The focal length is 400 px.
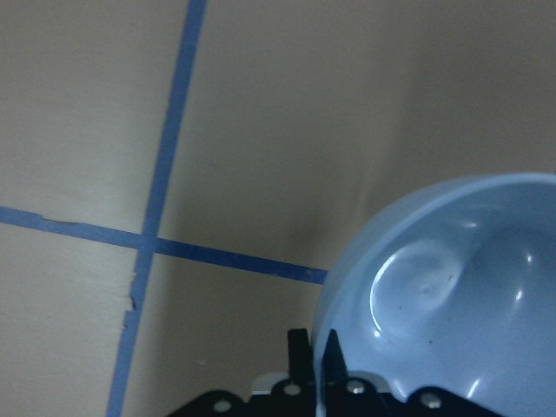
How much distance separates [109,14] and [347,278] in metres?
0.194

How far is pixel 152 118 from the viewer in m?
0.236

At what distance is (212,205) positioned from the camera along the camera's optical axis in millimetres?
247

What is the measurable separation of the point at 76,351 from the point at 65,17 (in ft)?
0.666

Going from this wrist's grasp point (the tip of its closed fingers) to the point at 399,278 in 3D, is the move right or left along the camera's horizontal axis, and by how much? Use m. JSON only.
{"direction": "right", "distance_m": 0.048}

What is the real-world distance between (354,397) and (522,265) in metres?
0.148

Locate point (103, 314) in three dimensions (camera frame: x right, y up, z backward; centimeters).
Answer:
(-11.3, -6.7, -25.7)

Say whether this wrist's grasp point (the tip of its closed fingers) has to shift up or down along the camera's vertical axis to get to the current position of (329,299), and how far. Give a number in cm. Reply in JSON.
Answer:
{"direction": "up", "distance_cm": 2.1}

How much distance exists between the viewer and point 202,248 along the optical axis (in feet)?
0.825

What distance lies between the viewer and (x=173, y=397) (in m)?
0.270

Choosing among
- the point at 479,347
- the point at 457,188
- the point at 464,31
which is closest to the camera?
the point at 457,188

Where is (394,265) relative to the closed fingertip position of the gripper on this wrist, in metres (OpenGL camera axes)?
(0.045, 0.030, -0.041)

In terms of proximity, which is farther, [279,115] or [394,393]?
[279,115]

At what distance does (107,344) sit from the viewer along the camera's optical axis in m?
0.261

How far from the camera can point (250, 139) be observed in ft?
0.789

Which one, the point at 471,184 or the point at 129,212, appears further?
the point at 129,212

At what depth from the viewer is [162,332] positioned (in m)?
0.261

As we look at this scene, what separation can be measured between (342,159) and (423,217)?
7.3 cm

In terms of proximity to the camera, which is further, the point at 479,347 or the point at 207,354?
the point at 207,354

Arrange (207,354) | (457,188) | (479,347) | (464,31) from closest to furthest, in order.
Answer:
(457,188)
(479,347)
(464,31)
(207,354)

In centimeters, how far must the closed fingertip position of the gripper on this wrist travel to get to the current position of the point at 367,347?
4.9

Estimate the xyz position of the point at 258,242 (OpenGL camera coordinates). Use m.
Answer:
(-0.014, -0.021, -0.253)

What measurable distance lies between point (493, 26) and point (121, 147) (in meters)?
0.229

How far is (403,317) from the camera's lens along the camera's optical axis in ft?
0.681

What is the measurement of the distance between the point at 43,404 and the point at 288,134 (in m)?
0.241

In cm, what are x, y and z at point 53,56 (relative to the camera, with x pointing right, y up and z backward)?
(-12.8, 8.7, -22.7)

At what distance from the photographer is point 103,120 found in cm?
23.5
